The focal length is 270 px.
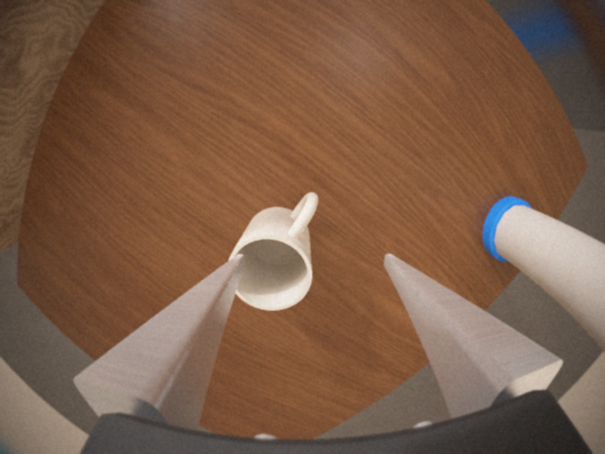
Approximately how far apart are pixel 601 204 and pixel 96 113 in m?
2.586

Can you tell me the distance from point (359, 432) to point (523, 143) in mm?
2267

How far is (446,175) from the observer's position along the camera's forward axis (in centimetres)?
28.5

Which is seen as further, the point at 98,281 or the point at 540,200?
the point at 98,281

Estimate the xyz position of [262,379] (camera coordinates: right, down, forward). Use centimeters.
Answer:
(-6.5, 24.8, 38.8)

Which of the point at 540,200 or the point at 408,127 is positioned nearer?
the point at 408,127

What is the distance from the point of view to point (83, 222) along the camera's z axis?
30.4 centimetres

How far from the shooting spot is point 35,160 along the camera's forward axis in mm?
270

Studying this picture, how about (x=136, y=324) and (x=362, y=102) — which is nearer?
(x=362, y=102)

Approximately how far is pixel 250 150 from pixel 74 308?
43.7 cm

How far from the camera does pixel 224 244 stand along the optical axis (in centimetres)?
31.3

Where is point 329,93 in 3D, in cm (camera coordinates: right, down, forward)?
(2.8, -14.0, 25.9)

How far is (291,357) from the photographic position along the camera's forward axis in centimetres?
37.0

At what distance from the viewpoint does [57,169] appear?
0.277 m

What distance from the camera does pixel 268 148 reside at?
10.93 inches

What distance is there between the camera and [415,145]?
0.902 ft

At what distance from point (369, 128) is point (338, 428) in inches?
85.50
